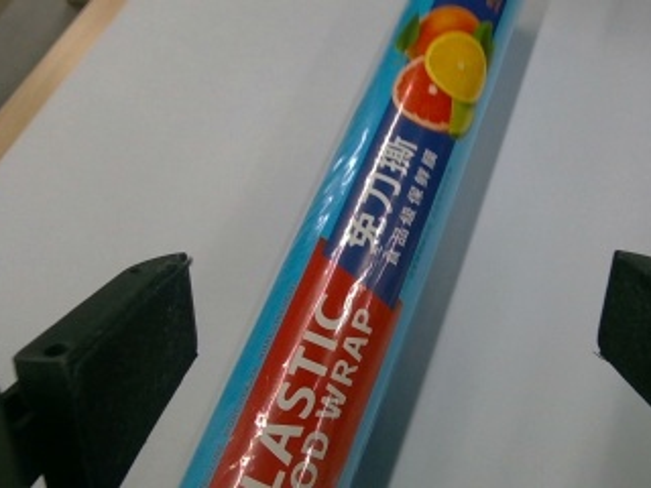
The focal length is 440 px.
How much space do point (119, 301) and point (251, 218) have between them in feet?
0.594

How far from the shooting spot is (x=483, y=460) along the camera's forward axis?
16.8 cm

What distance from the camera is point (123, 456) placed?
7.2 centimetres

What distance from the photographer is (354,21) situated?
29.5cm

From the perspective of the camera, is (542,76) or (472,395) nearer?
(472,395)

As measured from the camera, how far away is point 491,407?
0.570 feet

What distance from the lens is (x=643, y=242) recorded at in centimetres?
17.8

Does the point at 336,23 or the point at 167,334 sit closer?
the point at 167,334

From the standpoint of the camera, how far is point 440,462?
0.567ft

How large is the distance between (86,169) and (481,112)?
0.272 metres

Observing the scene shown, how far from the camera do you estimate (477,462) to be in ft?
0.551

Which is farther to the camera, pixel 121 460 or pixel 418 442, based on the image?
pixel 418 442

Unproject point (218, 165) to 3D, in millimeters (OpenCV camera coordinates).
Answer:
(-66, -49, 279)

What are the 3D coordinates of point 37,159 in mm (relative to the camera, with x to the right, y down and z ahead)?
(-221, -65, 346)

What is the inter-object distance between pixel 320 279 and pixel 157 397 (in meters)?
0.080

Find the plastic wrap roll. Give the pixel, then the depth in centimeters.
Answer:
(365, 275), 15.4 centimeters

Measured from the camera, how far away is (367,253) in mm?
157

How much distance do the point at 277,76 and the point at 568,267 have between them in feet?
0.704
